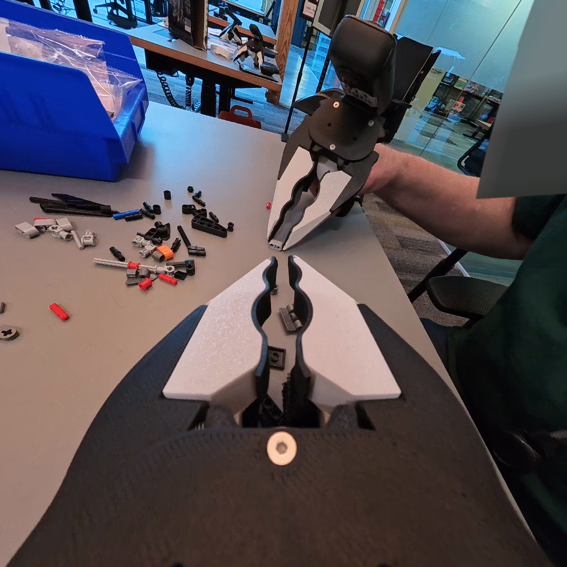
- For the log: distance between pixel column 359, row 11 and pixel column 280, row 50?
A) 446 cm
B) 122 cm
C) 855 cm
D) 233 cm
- D)
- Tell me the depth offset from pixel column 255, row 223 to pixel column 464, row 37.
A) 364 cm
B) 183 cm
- B)
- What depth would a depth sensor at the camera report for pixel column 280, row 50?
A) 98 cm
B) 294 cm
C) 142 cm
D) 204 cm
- B)
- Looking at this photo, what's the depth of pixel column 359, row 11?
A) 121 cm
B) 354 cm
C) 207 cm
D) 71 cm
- A)
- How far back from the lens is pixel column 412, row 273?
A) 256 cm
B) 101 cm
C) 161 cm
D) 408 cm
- C)
